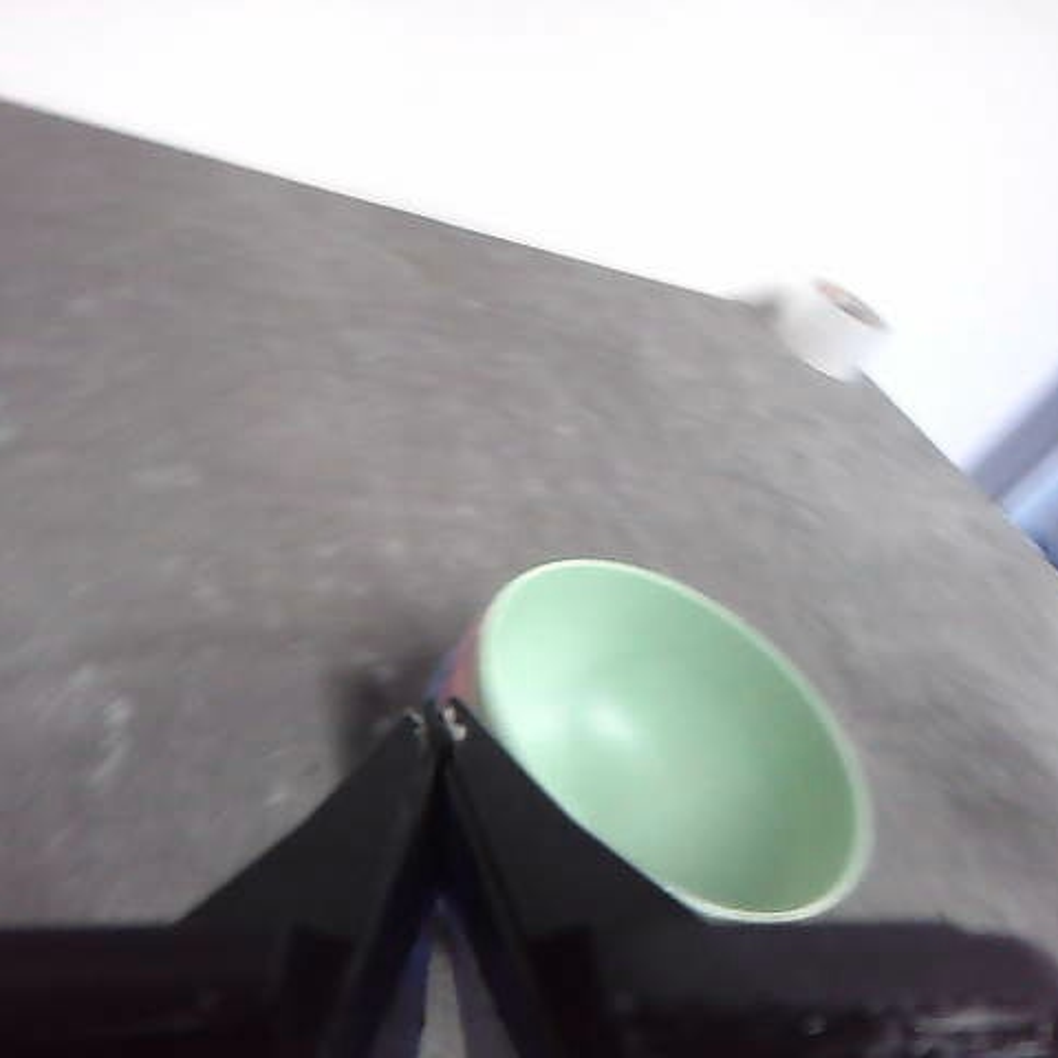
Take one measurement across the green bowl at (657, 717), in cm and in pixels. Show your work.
Actual span ≈ 15.4 cm
Edges: (498, 593), (856, 876)
Span in pixels = √((856 − 498)² + (876 − 593)²) = 456 px
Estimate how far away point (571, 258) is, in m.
0.99
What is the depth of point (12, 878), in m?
0.33
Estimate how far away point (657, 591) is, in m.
0.41
